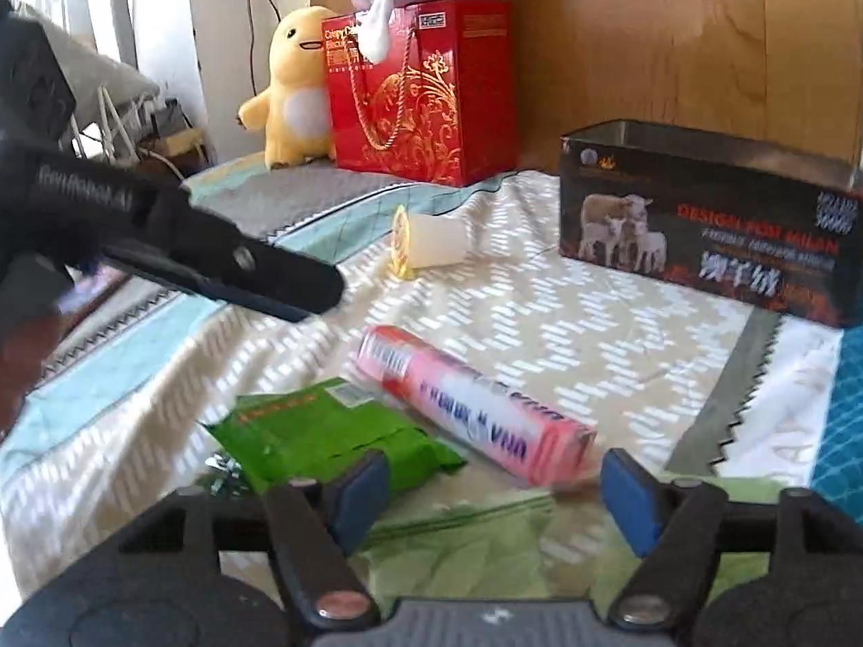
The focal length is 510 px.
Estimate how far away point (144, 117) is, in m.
0.692
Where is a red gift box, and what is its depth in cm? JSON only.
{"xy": [423, 91], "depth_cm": 47.2}
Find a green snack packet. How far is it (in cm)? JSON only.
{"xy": [328, 433], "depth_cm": 17.8}
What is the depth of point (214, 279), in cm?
14.0
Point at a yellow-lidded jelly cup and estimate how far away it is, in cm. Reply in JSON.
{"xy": [431, 238], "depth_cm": 32.7}
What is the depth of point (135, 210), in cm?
11.2
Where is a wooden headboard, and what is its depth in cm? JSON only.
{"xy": [677, 15], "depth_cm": 37.4}
